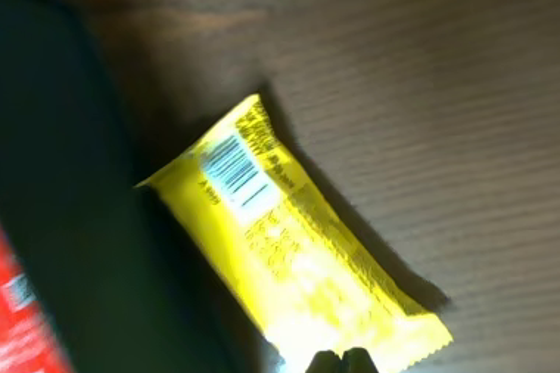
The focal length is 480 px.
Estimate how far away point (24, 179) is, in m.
0.129
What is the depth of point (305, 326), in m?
0.179
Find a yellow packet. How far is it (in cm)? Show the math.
Position in the image: (324, 301)
Endpoints: (243, 305), (343, 224)
Size in pixels = sqrt((343 - 243)**2 + (305 - 224)**2) = 129 px
True size ~ 4.8 cm
Distance = focal length * true size / size in pixels = 480 * 4.8 / 129 = 17.9 cm
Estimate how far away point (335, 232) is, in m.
0.177
